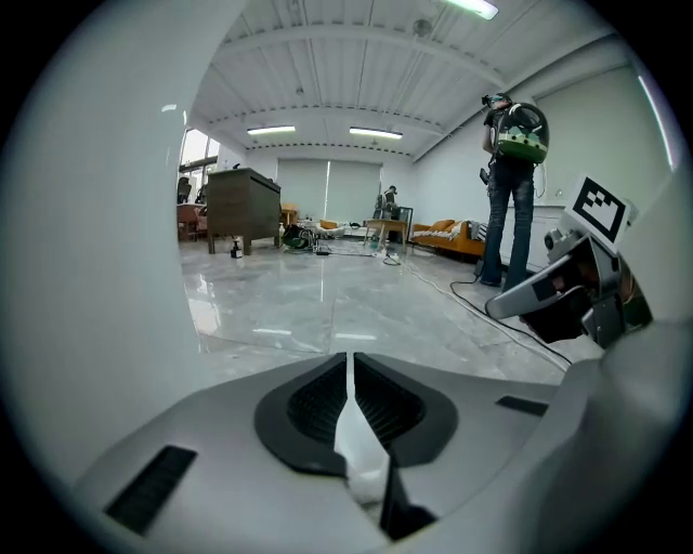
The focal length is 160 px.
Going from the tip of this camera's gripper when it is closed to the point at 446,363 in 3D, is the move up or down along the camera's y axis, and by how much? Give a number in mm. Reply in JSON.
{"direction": "down", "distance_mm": 143}

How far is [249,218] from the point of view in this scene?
122.6 centimetres

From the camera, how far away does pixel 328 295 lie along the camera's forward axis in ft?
2.06

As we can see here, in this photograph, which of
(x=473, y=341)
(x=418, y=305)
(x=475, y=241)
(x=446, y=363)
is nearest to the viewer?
(x=446, y=363)

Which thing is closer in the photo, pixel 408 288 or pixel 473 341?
pixel 473 341

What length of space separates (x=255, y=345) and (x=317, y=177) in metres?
5.54

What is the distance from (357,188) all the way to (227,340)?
541.2cm

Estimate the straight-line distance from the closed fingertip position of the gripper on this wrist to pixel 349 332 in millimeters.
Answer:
315

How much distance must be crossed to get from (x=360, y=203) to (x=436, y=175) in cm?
242.2

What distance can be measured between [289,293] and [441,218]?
12.942 ft

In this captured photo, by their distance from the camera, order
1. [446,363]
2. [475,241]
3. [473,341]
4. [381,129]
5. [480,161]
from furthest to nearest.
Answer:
[381,129], [480,161], [475,241], [473,341], [446,363]

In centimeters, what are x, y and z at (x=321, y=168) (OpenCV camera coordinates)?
(-84.0, -343.7, 464.7)

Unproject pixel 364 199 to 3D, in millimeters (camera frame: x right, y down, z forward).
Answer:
(545, -2431, 4934)

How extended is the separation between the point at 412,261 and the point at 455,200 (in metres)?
2.42

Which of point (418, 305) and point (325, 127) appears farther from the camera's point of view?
point (325, 127)

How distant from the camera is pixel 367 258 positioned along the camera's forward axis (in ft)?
5.19

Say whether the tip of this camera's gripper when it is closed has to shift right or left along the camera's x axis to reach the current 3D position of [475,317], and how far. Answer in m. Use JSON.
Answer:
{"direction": "right", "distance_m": 0.472}

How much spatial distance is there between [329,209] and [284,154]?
2.40 metres

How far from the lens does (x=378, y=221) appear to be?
2.24m

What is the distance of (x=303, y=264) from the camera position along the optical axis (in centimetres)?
110.3

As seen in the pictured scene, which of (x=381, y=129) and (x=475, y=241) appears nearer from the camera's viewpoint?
(x=475, y=241)

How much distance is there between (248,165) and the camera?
14.396 feet

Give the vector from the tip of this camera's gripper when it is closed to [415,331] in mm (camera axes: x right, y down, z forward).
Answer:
(183, 106, 318)

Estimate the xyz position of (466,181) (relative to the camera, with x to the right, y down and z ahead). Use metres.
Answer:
(2.264, -1.800, 2.453)

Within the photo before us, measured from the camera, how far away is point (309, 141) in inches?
157.49

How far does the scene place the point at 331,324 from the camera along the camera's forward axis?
442 mm

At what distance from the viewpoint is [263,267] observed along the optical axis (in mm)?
953
